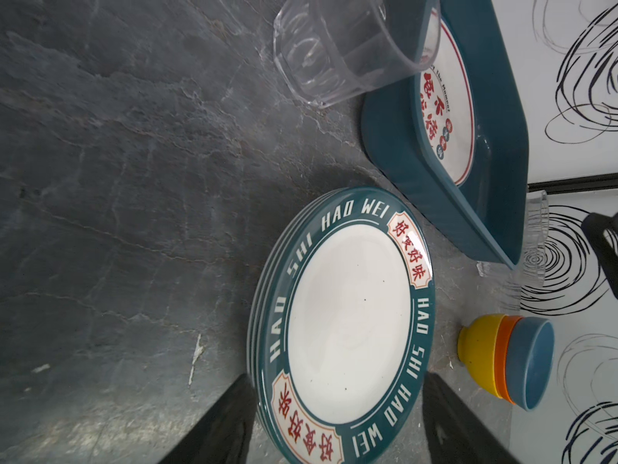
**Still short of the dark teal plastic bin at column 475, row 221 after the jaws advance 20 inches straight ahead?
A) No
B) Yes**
A

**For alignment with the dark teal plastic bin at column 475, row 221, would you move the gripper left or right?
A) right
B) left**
A

